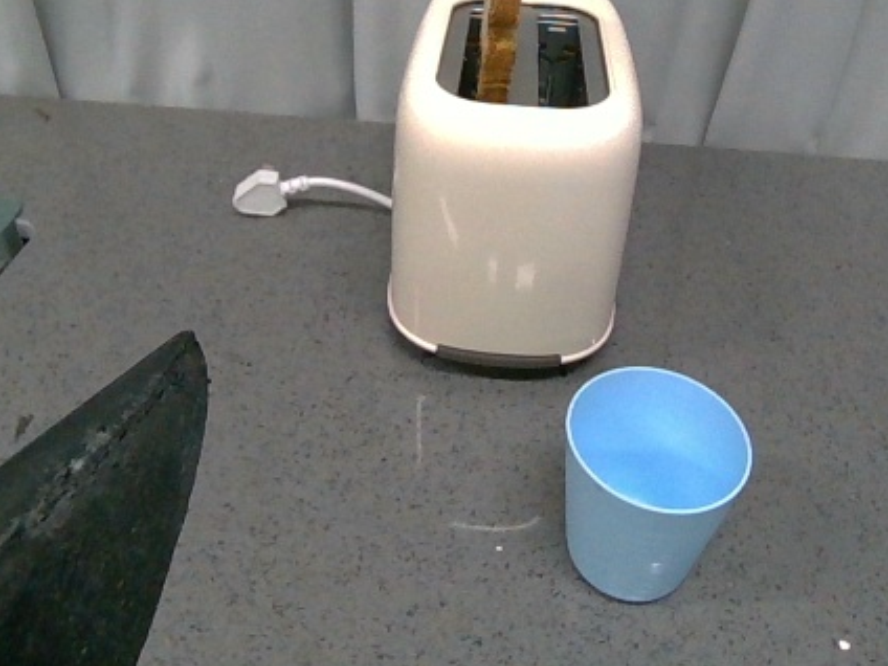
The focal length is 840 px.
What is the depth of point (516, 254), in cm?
43.4
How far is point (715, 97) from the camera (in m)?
0.707
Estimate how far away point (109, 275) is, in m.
0.548
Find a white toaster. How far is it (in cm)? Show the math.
Location: (512, 193)
Opposite edges: (394, 167), (632, 181)
Span in the image = √((632 − 394)² + (181 − 167)²) = 238 px
Physical span ≈ 12.3 cm
Depth = focal length × physical span ÷ span in the image = 840 × 12.3 ÷ 238 = 43.4 cm
